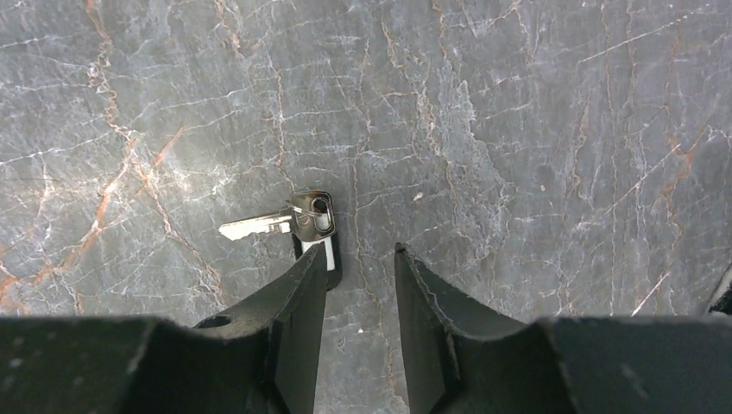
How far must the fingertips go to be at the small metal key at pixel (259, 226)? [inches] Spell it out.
Two inches
